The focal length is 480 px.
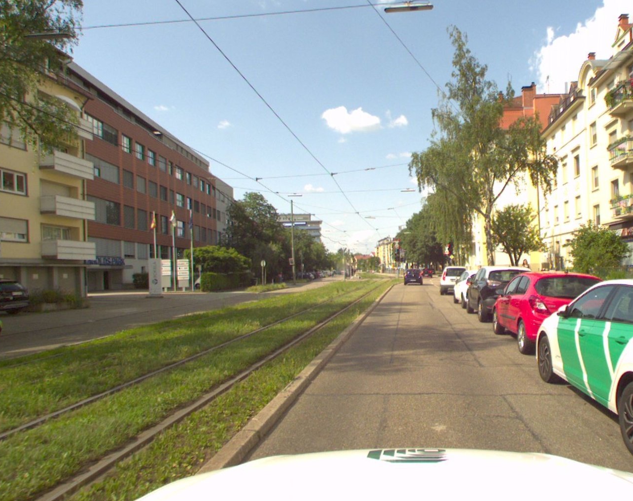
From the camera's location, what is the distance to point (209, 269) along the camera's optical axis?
46114 mm

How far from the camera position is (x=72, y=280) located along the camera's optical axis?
122ft

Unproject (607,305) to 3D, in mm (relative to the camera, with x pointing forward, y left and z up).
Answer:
(4288, -2869, -535)

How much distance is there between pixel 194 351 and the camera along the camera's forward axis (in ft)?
32.1

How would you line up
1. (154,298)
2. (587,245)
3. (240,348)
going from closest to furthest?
(240,348) → (587,245) → (154,298)

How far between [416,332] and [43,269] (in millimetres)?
30565

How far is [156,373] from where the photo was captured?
24.4 feet

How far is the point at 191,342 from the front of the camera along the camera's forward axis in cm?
1080

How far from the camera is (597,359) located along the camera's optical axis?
423 cm

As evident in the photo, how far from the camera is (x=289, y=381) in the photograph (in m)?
6.34

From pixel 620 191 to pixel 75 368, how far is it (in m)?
28.1

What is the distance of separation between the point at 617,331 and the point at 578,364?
898 millimetres

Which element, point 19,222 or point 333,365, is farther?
point 19,222

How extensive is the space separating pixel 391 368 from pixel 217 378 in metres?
2.47

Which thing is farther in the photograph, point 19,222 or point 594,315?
point 19,222

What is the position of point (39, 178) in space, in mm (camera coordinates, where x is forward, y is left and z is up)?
(34289, 17030, 4427)

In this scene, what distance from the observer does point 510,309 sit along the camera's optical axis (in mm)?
8982

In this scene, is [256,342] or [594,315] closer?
[594,315]

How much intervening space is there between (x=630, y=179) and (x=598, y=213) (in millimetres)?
5782

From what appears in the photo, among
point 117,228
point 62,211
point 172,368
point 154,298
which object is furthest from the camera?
point 117,228

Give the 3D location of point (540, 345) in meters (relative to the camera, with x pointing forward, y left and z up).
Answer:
(6.18, -3.13, -1.30)

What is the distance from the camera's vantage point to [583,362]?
4.57 metres

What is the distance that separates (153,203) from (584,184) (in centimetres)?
5531
